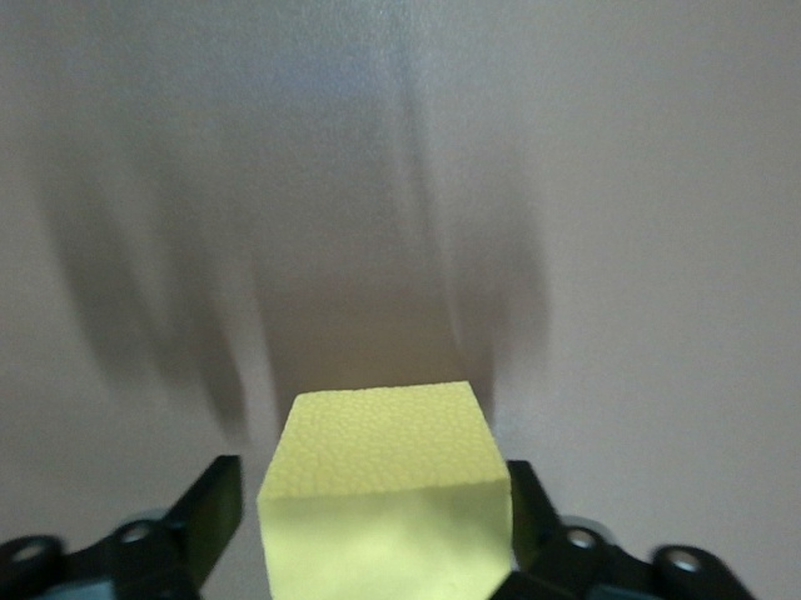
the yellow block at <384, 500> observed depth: 11 centimeters
